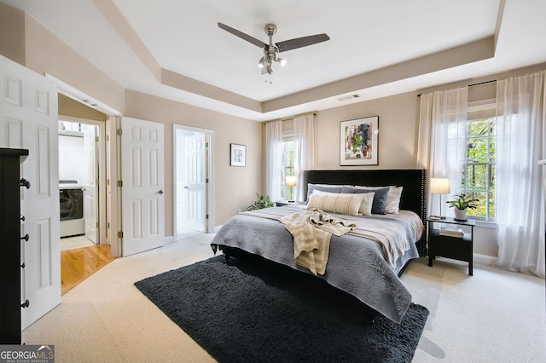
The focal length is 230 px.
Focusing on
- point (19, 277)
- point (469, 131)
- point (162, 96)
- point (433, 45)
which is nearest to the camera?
point (19, 277)

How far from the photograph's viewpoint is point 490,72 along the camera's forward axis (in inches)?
121

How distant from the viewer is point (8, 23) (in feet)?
5.92

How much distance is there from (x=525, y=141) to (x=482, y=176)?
0.62 metres

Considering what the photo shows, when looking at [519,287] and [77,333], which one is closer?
[77,333]

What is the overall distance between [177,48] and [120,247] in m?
2.94

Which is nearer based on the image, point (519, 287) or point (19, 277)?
point (19, 277)

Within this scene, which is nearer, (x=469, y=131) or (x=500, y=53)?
(x=500, y=53)

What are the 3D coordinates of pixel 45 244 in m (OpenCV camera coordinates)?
(-2.02, 0.56, 2.08)

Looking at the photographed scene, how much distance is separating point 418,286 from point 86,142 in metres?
5.75

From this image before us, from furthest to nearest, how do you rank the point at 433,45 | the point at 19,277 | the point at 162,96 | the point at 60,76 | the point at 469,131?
the point at 162,96
the point at 469,131
the point at 433,45
the point at 60,76
the point at 19,277

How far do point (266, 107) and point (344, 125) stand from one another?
1.70 m

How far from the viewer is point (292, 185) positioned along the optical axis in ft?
16.1

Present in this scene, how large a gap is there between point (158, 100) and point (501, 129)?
5103 mm

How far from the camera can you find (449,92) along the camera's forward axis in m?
3.40

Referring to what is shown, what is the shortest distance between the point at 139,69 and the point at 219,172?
2.47 m

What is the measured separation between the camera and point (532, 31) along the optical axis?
87.1 inches

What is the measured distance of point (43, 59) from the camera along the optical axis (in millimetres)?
2105

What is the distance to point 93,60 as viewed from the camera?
2.71 metres

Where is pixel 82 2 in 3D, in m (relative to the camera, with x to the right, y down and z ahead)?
(-1.47, -1.37, 1.80)

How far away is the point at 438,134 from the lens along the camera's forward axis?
3471 millimetres

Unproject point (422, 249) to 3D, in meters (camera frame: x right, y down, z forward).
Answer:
(2.23, 1.01, 3.50)

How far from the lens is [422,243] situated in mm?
3494
